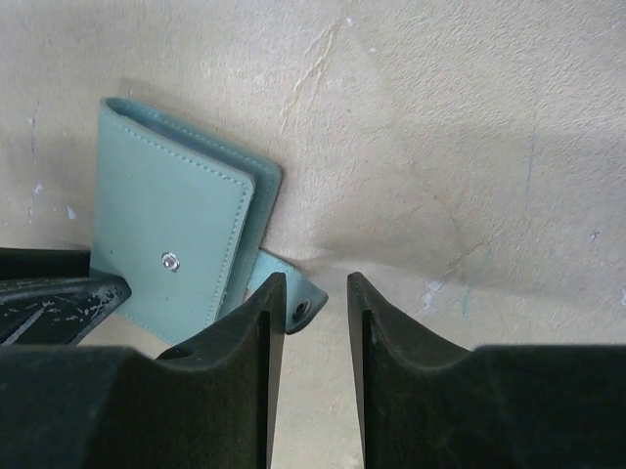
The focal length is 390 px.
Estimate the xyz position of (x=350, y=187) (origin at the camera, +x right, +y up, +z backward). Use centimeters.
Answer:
(1.2, 2.1, -15.1)

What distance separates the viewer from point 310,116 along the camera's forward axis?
14.4cm

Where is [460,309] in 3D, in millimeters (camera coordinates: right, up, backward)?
(58, -29, -159)

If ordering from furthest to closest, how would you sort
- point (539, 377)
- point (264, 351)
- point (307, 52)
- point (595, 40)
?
point (307, 52) → point (595, 40) → point (264, 351) → point (539, 377)

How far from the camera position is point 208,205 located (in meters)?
0.15

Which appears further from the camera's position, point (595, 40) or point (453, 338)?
point (453, 338)

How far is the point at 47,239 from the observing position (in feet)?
0.71

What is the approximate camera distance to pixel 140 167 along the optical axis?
15.0 cm

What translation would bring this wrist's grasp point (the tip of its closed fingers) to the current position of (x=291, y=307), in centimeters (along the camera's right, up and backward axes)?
(-1.1, -1.4, -1.8)

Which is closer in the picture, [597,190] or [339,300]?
[597,190]

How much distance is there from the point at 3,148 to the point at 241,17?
0.15m

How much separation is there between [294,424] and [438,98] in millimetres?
188

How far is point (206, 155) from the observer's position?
157 mm

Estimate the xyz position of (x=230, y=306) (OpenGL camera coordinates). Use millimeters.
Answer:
(-42, -31, -179)

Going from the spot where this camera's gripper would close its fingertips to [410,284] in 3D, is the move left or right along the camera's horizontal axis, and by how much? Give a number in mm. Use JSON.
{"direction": "right", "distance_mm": 39}

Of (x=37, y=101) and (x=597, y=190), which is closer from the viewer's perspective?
(x=597, y=190)

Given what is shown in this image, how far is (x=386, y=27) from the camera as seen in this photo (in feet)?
0.41

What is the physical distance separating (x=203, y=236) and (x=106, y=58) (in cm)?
8.6

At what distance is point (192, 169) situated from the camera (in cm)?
14.4

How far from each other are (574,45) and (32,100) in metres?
0.22

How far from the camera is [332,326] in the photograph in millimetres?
183

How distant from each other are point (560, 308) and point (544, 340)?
0.02 metres

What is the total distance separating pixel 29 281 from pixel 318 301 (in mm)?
119

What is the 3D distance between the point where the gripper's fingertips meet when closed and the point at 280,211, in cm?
3.5

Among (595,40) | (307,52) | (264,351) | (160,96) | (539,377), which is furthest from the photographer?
(160,96)

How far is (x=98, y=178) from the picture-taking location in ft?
0.53

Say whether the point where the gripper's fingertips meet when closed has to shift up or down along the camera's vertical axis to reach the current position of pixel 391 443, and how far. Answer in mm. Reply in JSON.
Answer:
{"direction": "down", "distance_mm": 20}
